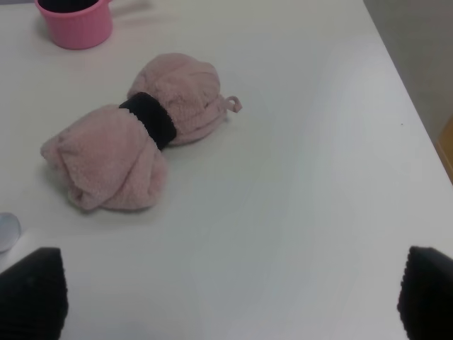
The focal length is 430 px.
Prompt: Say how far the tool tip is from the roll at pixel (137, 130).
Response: Approximately 11.6 inches.

